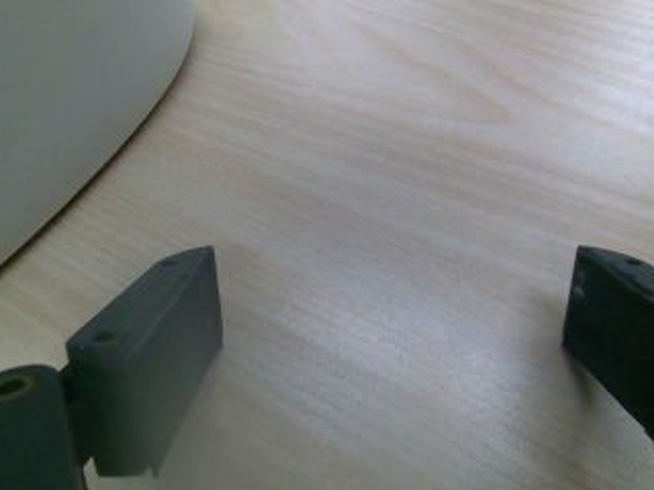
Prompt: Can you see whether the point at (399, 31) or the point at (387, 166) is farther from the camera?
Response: The point at (399, 31).

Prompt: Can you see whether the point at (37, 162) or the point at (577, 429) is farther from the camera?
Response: The point at (37, 162).

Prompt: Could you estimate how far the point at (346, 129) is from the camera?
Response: 0.140 metres.

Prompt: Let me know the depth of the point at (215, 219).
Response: 0.128 metres.

